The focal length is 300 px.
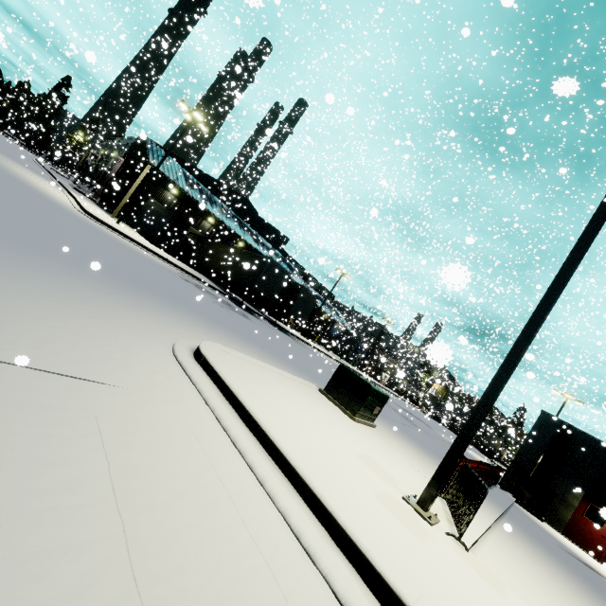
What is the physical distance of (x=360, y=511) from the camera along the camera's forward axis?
3512mm

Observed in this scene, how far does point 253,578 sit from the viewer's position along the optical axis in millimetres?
2178

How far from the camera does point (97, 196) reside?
105 feet

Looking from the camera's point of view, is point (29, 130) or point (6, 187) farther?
point (29, 130)

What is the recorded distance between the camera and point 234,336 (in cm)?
1067

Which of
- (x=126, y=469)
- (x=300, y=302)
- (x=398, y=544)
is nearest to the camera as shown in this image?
(x=126, y=469)

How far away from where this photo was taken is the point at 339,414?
799cm

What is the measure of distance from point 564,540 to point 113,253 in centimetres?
2301

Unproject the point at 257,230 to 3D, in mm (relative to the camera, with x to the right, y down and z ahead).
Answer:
(-6039, -9525, 39844)

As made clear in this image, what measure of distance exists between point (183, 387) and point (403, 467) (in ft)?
17.8

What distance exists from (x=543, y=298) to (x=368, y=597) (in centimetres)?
501

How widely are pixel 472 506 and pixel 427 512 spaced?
27.5 inches

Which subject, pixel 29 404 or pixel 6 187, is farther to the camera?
pixel 6 187

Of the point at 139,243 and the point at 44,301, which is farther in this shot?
the point at 139,243

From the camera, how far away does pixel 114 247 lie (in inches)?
496

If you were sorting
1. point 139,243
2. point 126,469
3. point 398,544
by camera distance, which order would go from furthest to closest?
point 139,243
point 398,544
point 126,469

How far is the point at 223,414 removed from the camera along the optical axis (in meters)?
4.15

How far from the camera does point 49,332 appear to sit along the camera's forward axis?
11.5 ft

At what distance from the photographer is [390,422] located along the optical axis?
1300 cm

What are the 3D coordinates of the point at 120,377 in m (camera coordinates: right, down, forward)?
(-2.15, 0.88, 3.57)

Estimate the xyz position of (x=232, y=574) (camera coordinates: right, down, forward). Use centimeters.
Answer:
(-49, 188, 210)

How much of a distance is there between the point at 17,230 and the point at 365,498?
27.7ft

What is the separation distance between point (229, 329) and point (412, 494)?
8.02m
